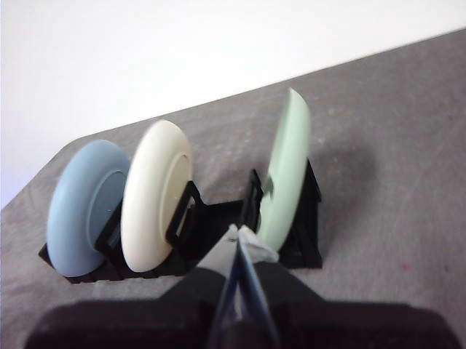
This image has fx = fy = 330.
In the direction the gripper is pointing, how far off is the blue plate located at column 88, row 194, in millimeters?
269 mm

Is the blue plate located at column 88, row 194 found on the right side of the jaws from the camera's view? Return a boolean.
false

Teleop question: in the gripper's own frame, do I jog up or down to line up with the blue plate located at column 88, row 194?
down

